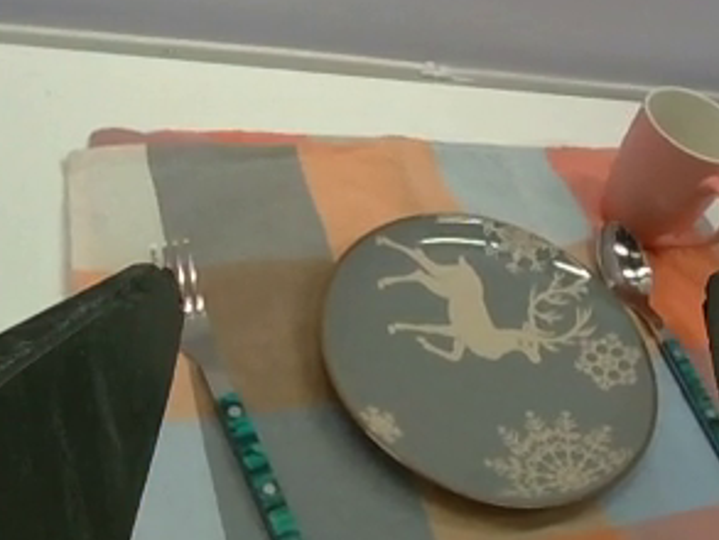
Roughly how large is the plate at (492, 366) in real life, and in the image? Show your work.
Physical size: about 20.9 cm
Opposite edges: (332, 282), (648, 440)
Apparent size = sqrt((648 - 332)^2 + (440 - 282)^2) = 353 px
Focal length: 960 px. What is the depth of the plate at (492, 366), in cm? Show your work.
Depth = focal length * physical size / apparent size = 960 * 20.9 / 353 = 56.8 cm
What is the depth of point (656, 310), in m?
0.661
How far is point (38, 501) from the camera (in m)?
0.103
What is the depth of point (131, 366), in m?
0.130
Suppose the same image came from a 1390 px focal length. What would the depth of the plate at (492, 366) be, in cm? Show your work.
Depth = focal length * physical size / apparent size = 1390 * 20.9 / 353 = 82.3 cm
